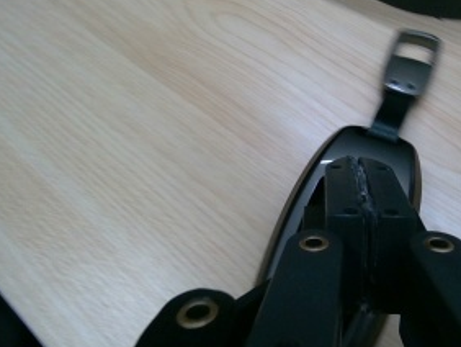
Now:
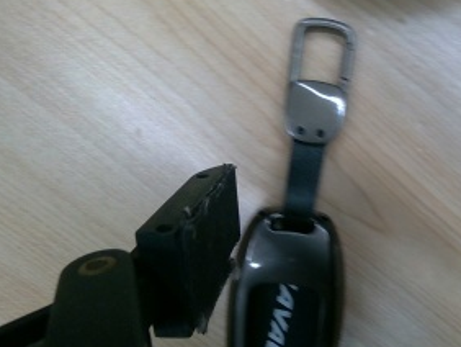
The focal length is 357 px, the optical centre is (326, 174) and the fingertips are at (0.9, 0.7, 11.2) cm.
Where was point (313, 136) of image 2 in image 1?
[405, 88]
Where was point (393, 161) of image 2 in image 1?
out of view
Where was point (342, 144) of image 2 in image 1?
[433, 113]
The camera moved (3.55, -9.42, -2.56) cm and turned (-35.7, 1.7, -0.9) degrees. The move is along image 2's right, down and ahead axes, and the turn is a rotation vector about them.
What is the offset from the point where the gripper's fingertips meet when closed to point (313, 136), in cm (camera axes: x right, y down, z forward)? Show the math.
In image 1: (405, 88)
Lens distortion: small
Without the rotation = (405, 88) rotated by (35.7, -1.7, 0.9) degrees = (433, -235)
Parallax in y = -235 - 136 = -371 px
Pixels from centre = -235 - 174 = -409 px
Depth = (focal length * move down - pixels from centre * move ahead) / parallax = (357 * (-9.42) - (-409) * (-2.56)) / (-371) = (-3362.94 - 1047.04) / (-371) = -4409.98 / (-371) = 11.9 cm
Right of the camera = (x - centre x) * depth / focal length = (313 - 326) * 11.9 / 357 = -0.4 cm
Down from the camera = (y - centre y) * depth / focal length = (136 - 174) * 11.9 / 357 = -1.3 cm
From the fingertips = (right, down, depth) - fingertips = (-0.4, -1.3, 11.9) - (0.9, 0.7, 11.2) = (-1.3, -2.0, 0.7) cm
Would the fingertips close on that exact spot? maybe
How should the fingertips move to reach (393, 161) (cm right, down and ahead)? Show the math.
In image 1: out of view, so can't triangulate
Depth: about 13.2 cm
Right of the camera = (x - centre x) * depth / focal length = (393 - 326) * 13.2 / 357 = 2.5 cm
Down from the camera = (y - centre y) * depth / focal length = (161 - 174) * 13.2 / 357 = -0.5 cm
From the fingertips = (right, down, depth) - fingertips = (2.5, -0.5, 13.2) - (0.9, 0.7, 11.2) = (1.6, -1.2, 2.0) cm
Would the fingertips close on that exact spot? no
